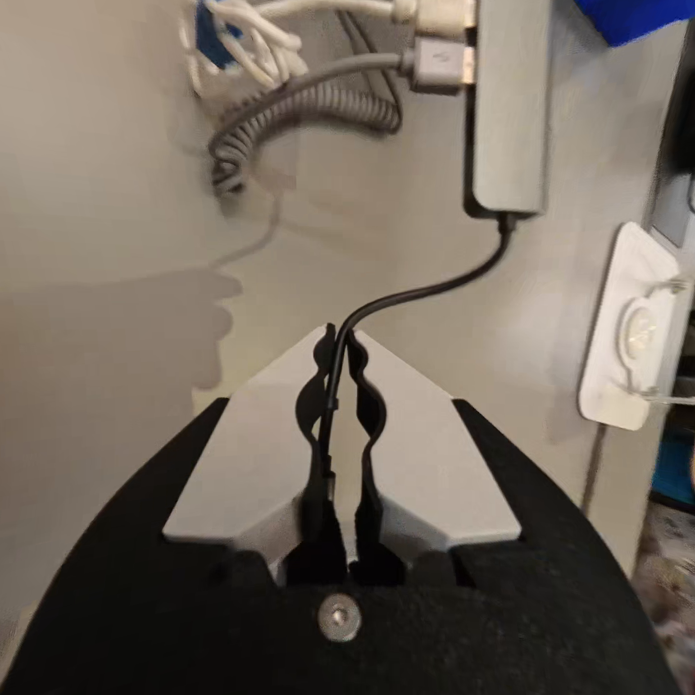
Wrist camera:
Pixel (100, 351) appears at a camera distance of 0.181 m.
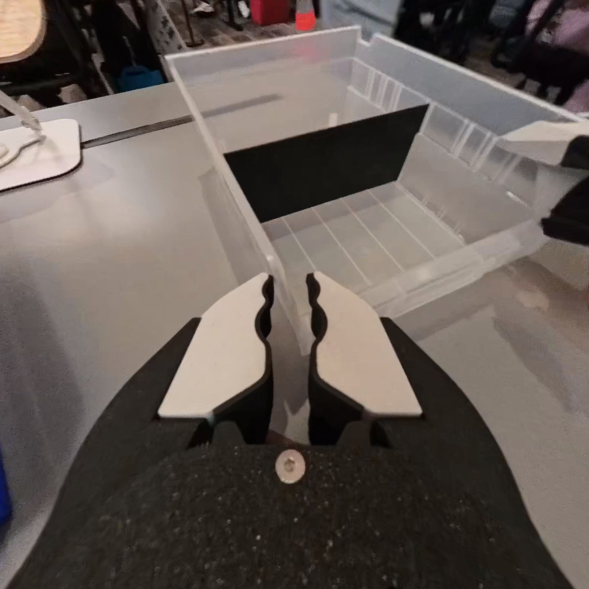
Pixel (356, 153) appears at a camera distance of 0.230 m.
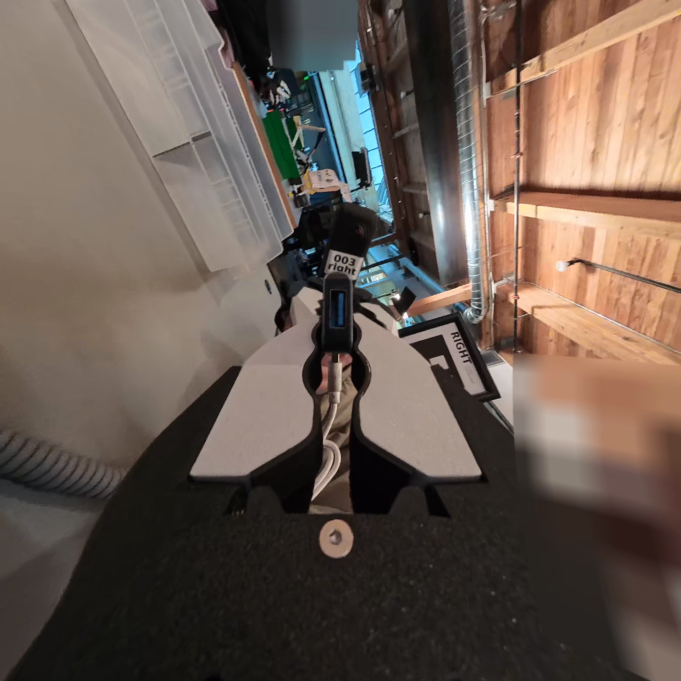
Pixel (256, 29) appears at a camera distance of 1.655 m.
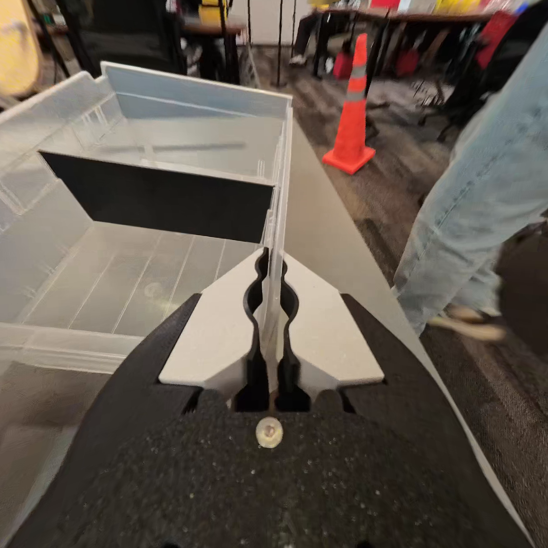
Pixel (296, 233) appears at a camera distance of 0.306 m.
